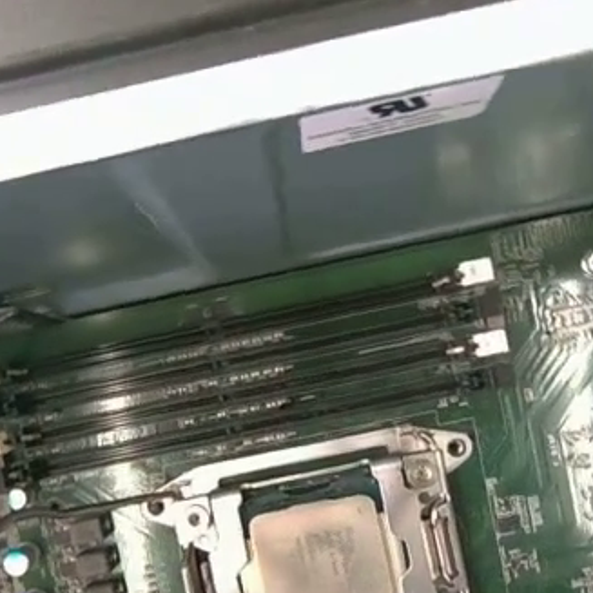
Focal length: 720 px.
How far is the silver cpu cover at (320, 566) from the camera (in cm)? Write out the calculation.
Physical span ≈ 8.3 cm
Edge pixels: (187, 592), (458, 541)
Span in the image = sqrt((458 - 187)^2 + (592 - 541)^2) = 276 px
Distance from the camera = focal length * physical span / span in the image = 720 * 8.3 / 276 = 21.7 cm
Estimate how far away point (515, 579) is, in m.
0.220
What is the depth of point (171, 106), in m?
0.073
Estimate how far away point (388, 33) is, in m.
0.072
